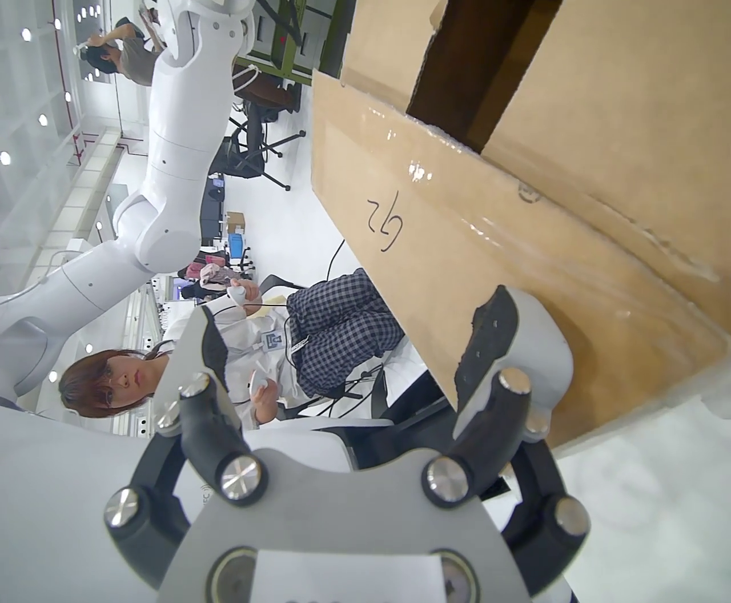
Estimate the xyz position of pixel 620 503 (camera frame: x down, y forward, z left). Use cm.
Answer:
(18.7, 20.1, -23.3)

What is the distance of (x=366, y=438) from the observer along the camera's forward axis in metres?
0.72

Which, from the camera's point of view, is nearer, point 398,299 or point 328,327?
point 398,299

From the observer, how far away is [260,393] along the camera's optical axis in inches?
35.99

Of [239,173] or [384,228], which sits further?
[239,173]

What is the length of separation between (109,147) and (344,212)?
708.5cm

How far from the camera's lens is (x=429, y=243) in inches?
5.77

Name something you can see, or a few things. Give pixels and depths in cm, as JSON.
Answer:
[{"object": "white label", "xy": [342, 576], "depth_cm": 4.3}]

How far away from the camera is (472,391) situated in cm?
8.2

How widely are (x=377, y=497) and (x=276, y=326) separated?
98.9 cm

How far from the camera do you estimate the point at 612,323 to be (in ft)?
0.26

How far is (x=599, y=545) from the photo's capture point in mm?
214

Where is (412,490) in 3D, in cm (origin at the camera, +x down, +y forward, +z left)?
(4.1, 5.3, -1.2)

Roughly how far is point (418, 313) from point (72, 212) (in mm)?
6932

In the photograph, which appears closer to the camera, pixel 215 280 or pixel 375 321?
pixel 375 321

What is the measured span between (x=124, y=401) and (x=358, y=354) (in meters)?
0.67

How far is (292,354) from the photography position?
3.110 feet

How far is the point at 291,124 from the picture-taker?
99.43 inches
